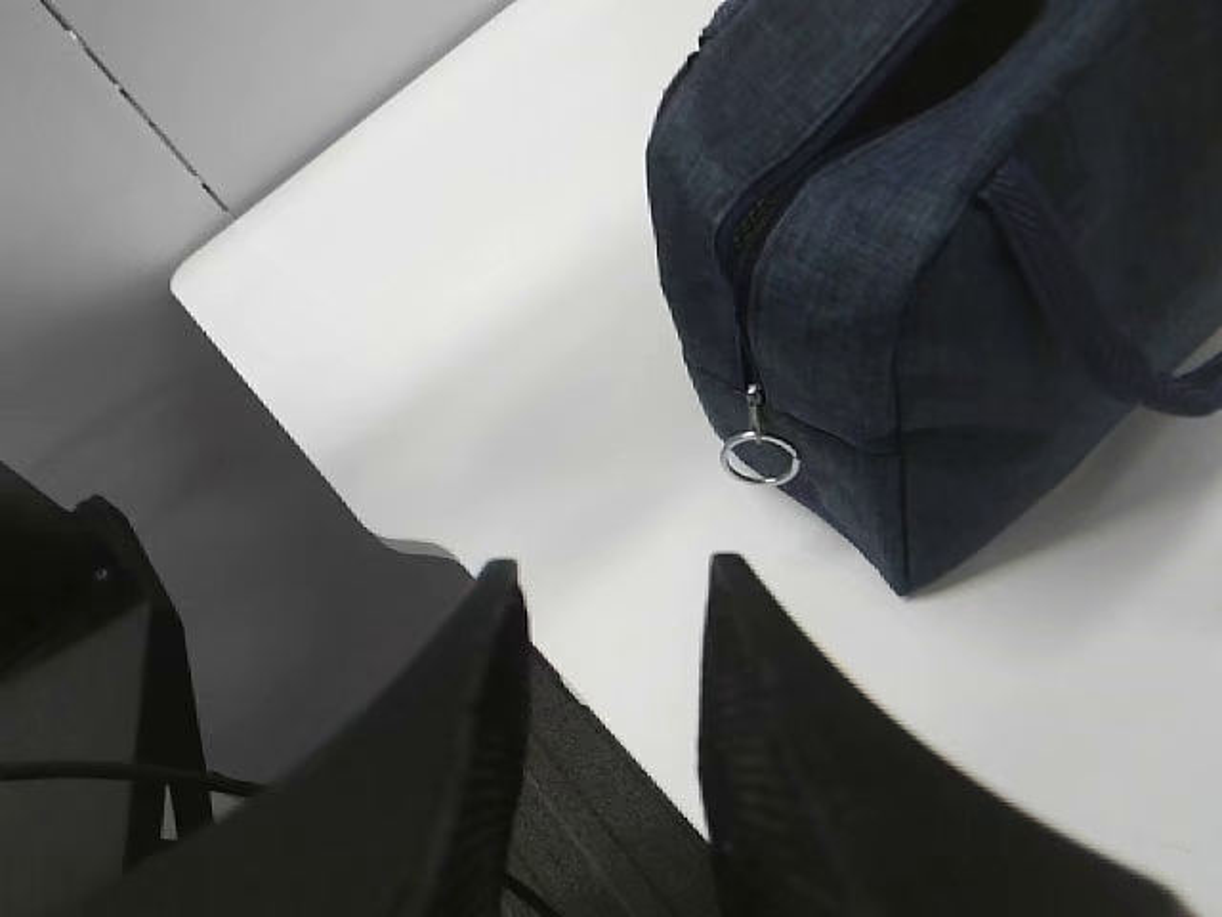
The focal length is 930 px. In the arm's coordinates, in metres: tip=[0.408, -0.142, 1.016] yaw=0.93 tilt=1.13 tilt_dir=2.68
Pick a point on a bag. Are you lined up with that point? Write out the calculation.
Bag: pixel (898, 287)
Where the gripper would land, going straight down: below the picture
Offset right in the picture ≈ 0.053 m
Offset up in the picture ≈ 0.120 m
Picture right, in the arm's axes = (cos(yaw), sin(yaw)) = (cos(0.93), sin(0.93)) = (0.598, 0.802)
Picture up, in the arm's axes = (-sin(yaw), cos(yaw)) = (-0.802, 0.598)
Move = offset right × picture right + offset up × picture up = 0.053 × (0.598, 0.802) + 0.120 × (-0.802, 0.598) = (-0.065, 0.114) m
New position = tip + move = (0.408, -0.142) + (-0.065, 0.114) = (0.343, -0.028) m
Distance to move = √((-0.065)² + 0.114²) = 0.131 m
Lined up (within 0.02 m)? 0.131 ≥ 0.02, so no
